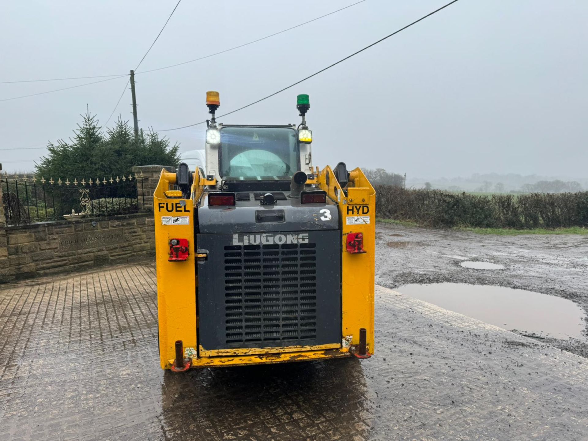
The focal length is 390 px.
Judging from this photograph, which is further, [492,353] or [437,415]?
[492,353]

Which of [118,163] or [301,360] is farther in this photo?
[118,163]

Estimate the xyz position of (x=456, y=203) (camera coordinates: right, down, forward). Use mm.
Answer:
(6990, -717, 16766)

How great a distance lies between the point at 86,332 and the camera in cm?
549

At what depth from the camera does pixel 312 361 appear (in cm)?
448

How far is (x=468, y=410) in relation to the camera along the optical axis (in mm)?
3529

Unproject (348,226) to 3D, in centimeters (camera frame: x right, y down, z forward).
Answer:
(51, 6, 365)

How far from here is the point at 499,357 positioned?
15.0 feet

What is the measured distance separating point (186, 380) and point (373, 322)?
204 cm

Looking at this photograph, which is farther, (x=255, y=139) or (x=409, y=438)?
(x=255, y=139)

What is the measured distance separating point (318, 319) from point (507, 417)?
6.05 feet

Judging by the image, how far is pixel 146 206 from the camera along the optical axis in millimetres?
10562

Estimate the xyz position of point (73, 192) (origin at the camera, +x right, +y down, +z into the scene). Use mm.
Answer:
(-5882, -740, 10422)

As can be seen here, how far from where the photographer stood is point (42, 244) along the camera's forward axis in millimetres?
8727

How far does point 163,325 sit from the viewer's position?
3.48 metres

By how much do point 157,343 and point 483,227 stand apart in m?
15.2

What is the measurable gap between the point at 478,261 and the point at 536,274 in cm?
159

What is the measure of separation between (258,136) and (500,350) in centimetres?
409

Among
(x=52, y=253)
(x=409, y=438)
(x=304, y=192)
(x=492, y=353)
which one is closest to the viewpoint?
(x=409, y=438)

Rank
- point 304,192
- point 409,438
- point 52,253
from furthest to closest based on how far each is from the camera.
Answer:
point 52,253
point 304,192
point 409,438

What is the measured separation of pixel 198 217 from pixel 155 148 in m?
10.2

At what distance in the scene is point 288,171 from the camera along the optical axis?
5.13 meters

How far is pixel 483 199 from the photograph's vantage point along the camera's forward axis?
1662 centimetres
